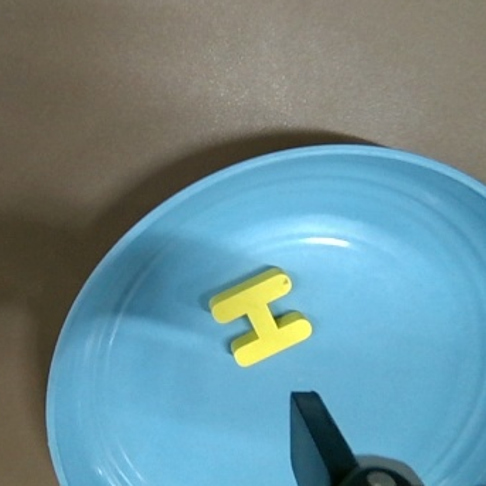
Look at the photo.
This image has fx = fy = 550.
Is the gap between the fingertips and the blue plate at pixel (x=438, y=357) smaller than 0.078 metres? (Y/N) N
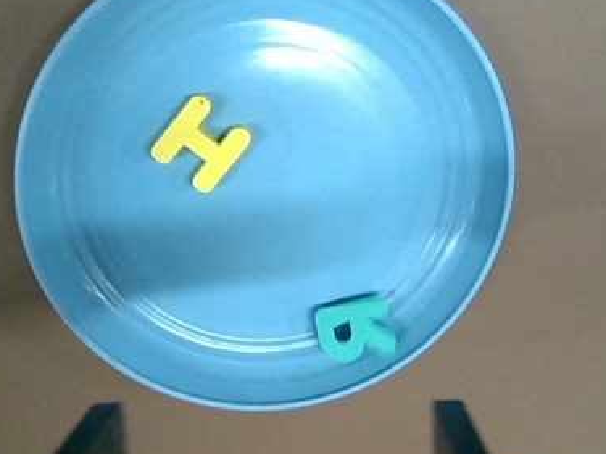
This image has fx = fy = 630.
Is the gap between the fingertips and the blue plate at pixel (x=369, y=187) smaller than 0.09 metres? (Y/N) N
